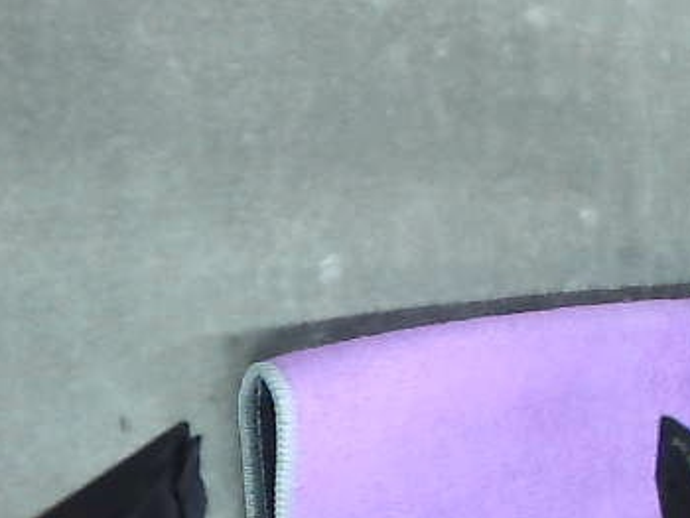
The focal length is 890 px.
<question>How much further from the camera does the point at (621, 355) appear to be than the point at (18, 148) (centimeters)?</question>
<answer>7 cm.</answer>
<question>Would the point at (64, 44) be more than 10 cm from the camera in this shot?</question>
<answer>Yes.</answer>
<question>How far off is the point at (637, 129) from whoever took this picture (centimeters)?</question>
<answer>40 cm.</answer>
